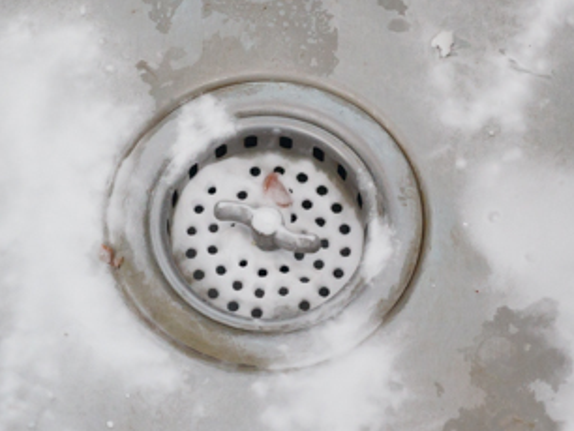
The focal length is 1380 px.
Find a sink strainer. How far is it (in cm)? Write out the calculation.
Location: (267, 225)
Edges: (109, 222), (421, 225)
Size in the image = √((421 − 109)² + (225 − 222)²) = 312 px
Real size ≈ 11.6 cm
Depth = focal length × real size / size in the image = 1380 × 11.6 / 312 = 51.3 cm
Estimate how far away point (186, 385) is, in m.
0.49
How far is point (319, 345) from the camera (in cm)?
49.7
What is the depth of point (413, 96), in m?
0.53
